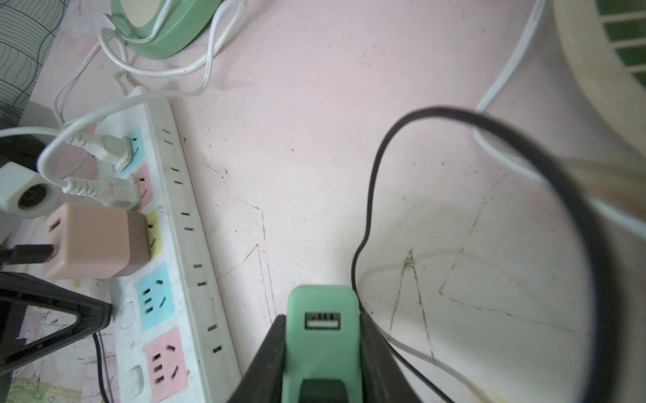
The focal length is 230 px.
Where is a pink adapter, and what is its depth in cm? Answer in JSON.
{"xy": [94, 240], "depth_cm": 14.2}
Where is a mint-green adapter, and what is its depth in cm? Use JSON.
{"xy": [321, 348], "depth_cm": 7.8}
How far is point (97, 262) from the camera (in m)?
0.140
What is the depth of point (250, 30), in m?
0.216
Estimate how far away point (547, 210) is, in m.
0.113
